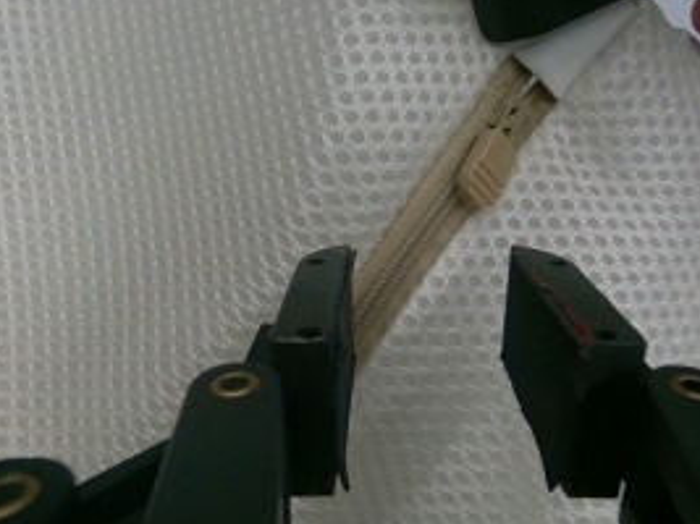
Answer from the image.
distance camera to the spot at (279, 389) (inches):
2.8
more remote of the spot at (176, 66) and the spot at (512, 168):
spot at (176, 66)
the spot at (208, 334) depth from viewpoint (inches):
6.0
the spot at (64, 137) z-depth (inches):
6.4
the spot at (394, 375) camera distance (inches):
5.6
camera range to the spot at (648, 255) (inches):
5.3
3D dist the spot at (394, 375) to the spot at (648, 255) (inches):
2.7
